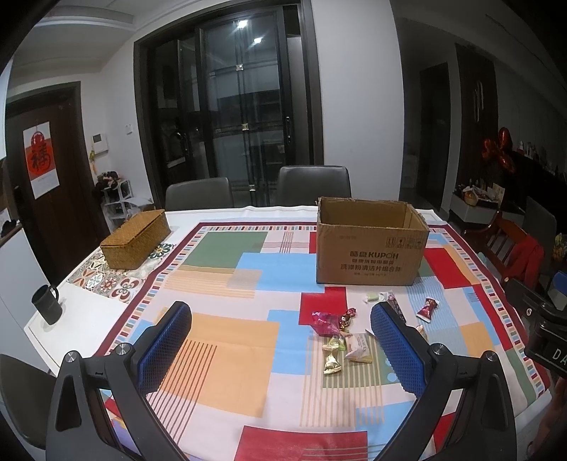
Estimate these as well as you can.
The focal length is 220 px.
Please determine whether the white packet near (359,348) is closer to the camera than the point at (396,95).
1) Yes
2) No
1)
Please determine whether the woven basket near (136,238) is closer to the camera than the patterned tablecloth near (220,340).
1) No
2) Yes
1)
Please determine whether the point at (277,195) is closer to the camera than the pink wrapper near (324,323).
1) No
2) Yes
1)
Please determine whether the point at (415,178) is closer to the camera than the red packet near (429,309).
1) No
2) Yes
1)
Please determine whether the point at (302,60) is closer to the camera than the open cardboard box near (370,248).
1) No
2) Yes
1)
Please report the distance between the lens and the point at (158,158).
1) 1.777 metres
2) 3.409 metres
1)
